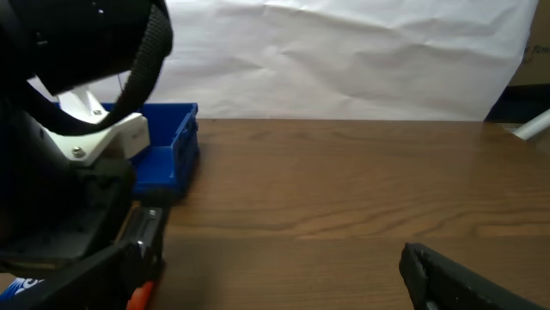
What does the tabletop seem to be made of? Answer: Wood, or a wood-look surface
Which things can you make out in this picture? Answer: A blue bin, a brown table, a white sheet behind it, black robot or gripper parts, and a bit of something orange-red.
Which is at a greater distance from the camera, the point at (521, 189) or the tray at pixel (172, 146)? Answer: point at (521, 189)
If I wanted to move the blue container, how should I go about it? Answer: Clear the black equipment in front of it first, then hold it by its sides and keep it level in case there is something inside.
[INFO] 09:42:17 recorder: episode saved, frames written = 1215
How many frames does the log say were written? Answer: 1215 frames
